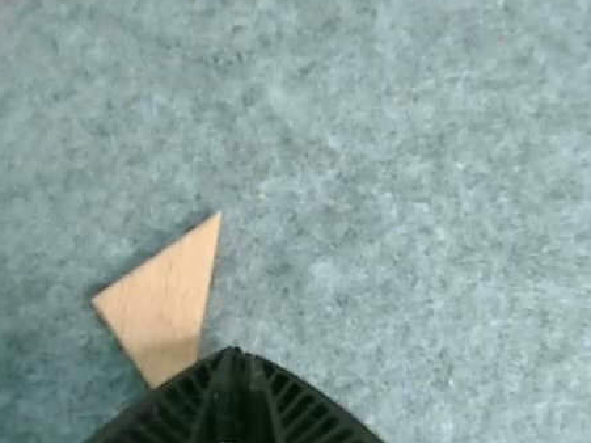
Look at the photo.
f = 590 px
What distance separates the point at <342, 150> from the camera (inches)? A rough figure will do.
Somewhere near 6 in.
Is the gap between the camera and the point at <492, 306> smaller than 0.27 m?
Yes
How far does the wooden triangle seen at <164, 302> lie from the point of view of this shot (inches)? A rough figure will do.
Roughly 5 in from the viewpoint.
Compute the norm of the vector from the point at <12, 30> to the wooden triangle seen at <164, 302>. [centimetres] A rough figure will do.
That's roughly 8 cm.
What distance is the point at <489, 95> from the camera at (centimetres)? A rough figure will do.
15 cm.
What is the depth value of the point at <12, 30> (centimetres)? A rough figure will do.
Depth: 15 cm.
